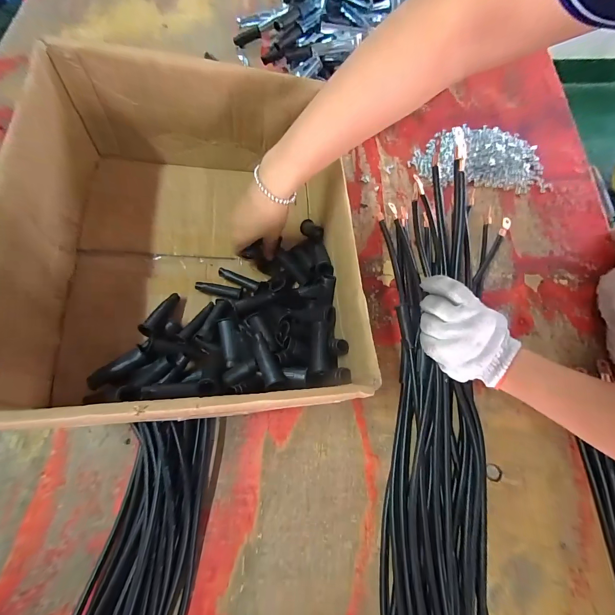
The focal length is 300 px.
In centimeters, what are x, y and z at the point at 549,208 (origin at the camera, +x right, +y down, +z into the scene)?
(41.3, -16.9, 51.5)

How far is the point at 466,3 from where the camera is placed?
0.689 ft

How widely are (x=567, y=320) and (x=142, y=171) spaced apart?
0.687 meters

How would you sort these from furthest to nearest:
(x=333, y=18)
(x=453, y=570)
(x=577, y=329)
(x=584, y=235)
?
(x=333, y=18), (x=584, y=235), (x=577, y=329), (x=453, y=570)

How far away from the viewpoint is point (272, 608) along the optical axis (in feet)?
1.133

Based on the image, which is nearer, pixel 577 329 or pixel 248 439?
pixel 248 439

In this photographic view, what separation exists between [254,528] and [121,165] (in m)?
0.547

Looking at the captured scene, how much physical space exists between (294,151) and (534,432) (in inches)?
18.01

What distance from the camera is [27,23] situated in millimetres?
694

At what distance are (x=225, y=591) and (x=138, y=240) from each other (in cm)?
45.2

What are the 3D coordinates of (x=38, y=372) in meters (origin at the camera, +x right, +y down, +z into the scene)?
(-0.281, 0.068, 0.315)

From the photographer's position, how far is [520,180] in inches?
20.86

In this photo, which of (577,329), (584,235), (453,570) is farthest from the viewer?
(584,235)

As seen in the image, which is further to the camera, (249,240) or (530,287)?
(530,287)

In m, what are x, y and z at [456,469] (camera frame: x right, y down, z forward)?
(0.186, 0.202, 0.377)

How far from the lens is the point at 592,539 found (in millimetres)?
363

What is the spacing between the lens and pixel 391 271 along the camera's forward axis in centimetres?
48.0

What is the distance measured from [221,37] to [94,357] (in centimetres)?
77.0

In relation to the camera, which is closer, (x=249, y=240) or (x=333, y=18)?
(x=249, y=240)

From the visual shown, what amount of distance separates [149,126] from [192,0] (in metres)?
0.575

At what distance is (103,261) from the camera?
405 mm

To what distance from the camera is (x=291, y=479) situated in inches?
15.21

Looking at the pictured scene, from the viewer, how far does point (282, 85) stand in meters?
0.387
